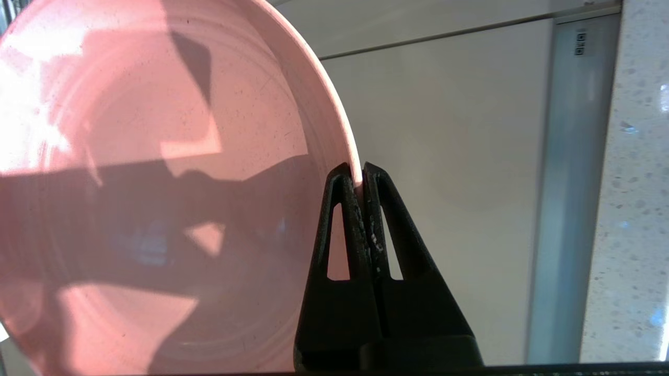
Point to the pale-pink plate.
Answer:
(157, 172)

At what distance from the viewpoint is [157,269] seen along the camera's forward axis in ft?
0.70
